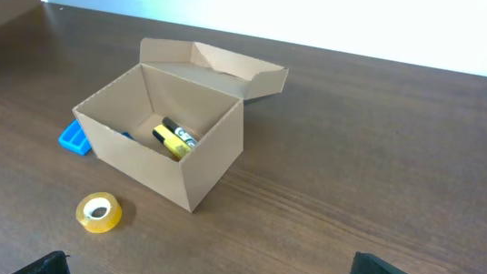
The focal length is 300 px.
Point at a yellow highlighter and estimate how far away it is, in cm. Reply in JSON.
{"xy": [163, 135], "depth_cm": 48.2}
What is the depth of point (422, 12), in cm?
52.2
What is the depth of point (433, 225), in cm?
36.0
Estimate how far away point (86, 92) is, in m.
0.606
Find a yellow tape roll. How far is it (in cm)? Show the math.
Position in the image: (99, 210)
Edge pixels: (83, 226), (114, 198)
Size in the image = √((114 − 83)² + (226 − 198)²) = 42 px
Real size ≈ 5.2 cm
Distance from the camera = focal length × real size / size in the image = 300 × 5.2 / 42 = 37.1 cm
